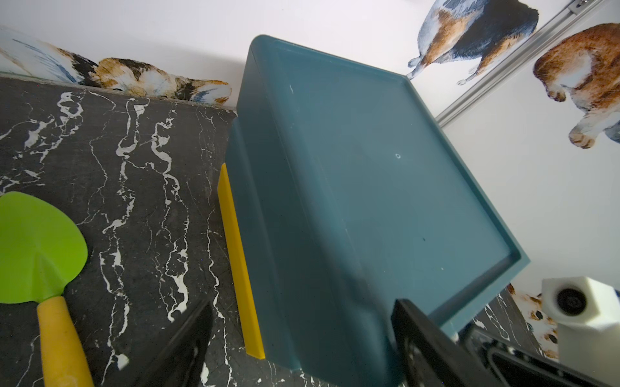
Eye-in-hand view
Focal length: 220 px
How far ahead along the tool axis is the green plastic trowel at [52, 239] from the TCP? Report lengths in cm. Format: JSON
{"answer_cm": 11.2}
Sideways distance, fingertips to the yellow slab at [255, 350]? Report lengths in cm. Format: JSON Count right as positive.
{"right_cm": -4.6}
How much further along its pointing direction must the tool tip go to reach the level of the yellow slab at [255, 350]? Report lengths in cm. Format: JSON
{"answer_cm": 5.8}
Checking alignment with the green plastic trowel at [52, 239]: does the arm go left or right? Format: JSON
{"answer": "left"}
